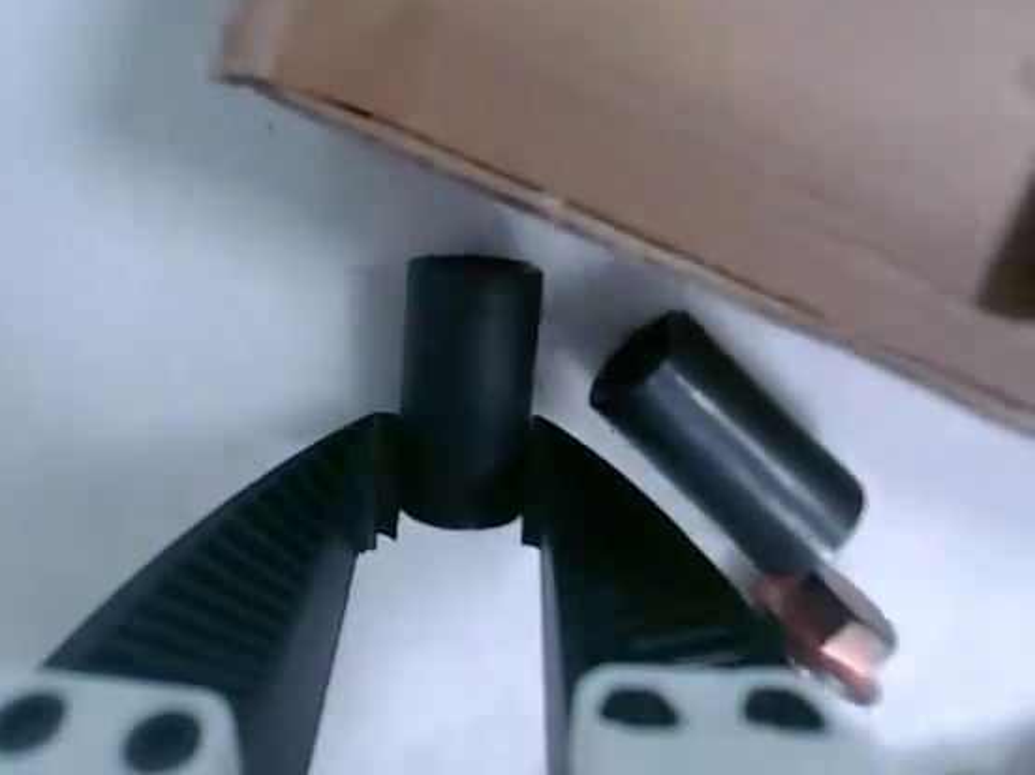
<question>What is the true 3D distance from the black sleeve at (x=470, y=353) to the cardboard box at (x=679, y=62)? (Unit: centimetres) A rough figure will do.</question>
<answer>5 cm</answer>
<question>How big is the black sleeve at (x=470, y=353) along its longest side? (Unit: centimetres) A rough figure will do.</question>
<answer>4 cm</answer>
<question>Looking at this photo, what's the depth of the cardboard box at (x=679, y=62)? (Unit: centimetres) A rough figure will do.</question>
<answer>11 cm</answer>
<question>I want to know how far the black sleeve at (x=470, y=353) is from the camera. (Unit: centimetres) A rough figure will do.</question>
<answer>10 cm</answer>
